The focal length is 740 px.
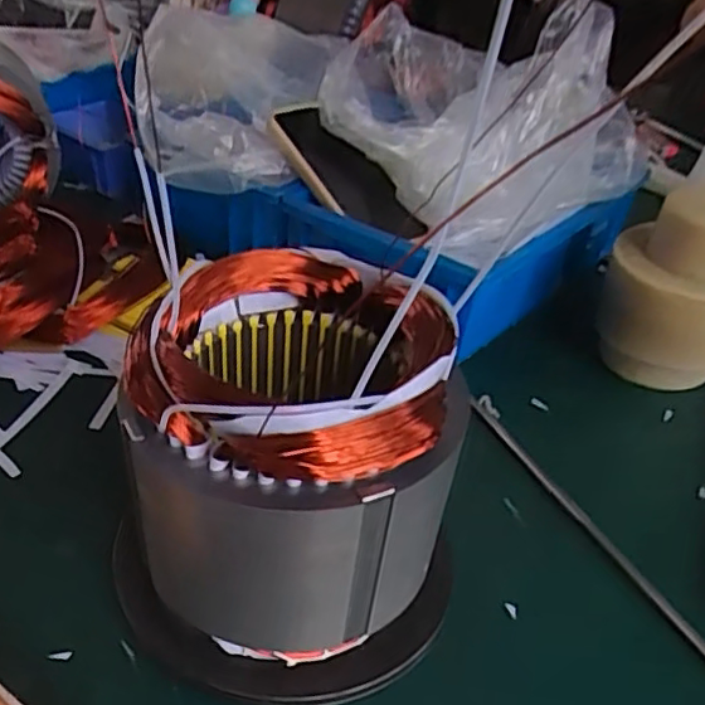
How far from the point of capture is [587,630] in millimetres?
417

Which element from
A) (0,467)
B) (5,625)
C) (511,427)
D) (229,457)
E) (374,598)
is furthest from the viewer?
(511,427)

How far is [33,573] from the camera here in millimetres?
402

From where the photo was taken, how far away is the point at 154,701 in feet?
1.12

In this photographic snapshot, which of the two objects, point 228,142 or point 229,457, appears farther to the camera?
point 228,142

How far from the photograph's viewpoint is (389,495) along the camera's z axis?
0.950 feet

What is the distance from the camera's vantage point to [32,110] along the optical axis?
67.2 cm

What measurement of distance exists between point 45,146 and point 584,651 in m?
0.62

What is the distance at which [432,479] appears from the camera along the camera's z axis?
1.010 ft

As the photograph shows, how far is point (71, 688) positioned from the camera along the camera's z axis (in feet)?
1.12

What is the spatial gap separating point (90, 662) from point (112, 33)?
75.3 centimetres

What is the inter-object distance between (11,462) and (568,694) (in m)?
0.38

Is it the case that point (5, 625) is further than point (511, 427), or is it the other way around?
point (511, 427)

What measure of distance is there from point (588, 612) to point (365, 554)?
18.6 centimetres

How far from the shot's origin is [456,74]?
2.432 ft

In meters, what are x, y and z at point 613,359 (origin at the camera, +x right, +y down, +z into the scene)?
(0.192, 0.013, 0.613)

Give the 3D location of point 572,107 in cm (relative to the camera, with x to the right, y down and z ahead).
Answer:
(14.6, -16.2, 59.8)

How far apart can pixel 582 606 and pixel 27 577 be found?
0.33 meters

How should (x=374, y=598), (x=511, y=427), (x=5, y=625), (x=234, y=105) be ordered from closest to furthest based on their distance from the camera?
1. (x=374, y=598)
2. (x=5, y=625)
3. (x=511, y=427)
4. (x=234, y=105)

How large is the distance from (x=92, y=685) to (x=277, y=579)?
5.27 inches

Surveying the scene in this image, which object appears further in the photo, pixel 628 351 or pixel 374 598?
pixel 628 351

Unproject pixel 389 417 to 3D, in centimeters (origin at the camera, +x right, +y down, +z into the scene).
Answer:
(1.3, 2.6, 28.6)

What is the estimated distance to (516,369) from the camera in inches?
24.33
